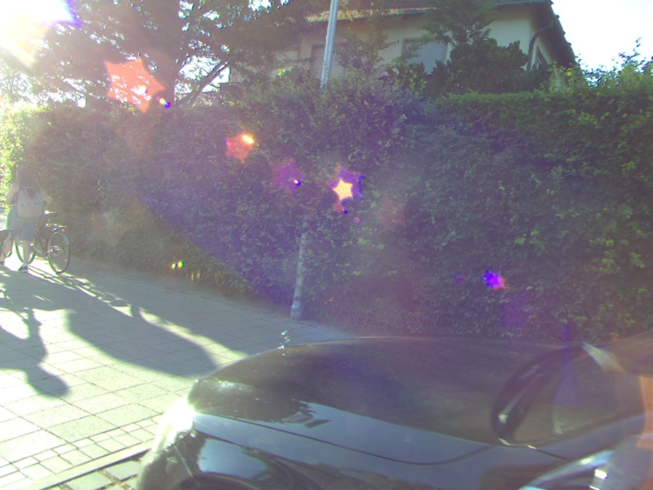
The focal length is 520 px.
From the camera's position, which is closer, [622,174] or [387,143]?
[622,174]

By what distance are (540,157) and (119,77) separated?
10122mm

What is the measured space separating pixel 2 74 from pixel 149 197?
3370 centimetres

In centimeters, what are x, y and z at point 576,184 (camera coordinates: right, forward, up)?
(247, 487, 58)

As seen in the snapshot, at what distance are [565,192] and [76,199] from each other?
8.98m

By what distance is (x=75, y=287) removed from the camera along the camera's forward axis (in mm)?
8232

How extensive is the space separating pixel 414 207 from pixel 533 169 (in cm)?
151

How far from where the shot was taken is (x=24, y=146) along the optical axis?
11400mm

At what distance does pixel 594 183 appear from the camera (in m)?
4.72

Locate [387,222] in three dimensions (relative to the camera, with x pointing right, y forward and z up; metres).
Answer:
(0.76, 6.32, 0.26)

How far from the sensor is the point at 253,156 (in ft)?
24.1

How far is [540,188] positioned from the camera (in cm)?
509

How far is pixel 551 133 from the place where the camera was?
5.04 metres

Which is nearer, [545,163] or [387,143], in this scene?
[545,163]

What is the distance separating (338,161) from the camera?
675 centimetres

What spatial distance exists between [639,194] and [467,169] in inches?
71.6

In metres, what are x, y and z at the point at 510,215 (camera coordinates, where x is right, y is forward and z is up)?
(1.94, 5.28, 0.30)

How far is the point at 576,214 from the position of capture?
15.9 feet

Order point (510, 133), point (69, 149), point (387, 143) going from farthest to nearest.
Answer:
point (69, 149), point (387, 143), point (510, 133)

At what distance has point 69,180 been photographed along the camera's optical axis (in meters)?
10.7

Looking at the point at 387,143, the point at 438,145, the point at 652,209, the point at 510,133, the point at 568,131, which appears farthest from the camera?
the point at 387,143

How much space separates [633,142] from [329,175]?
3565 millimetres

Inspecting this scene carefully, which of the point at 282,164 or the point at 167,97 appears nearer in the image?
the point at 282,164
